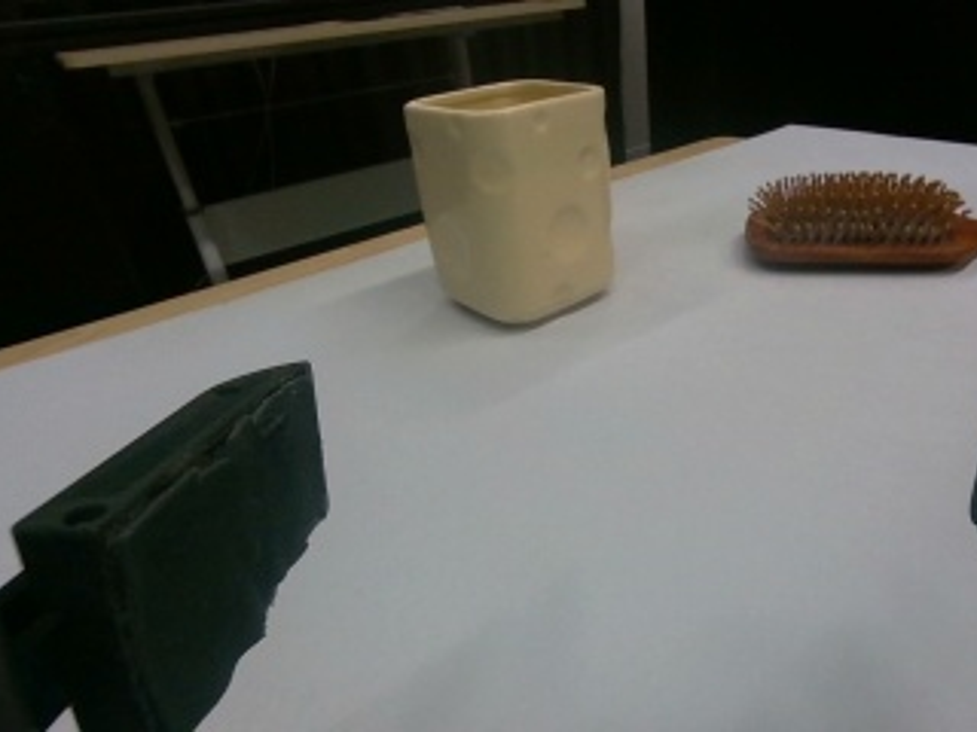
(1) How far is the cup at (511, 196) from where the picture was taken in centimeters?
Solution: roughly 31.3 centimetres
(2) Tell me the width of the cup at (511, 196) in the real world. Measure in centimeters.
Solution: roughly 9.8 centimetres
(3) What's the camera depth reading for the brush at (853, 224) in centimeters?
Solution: roughly 37.3 centimetres
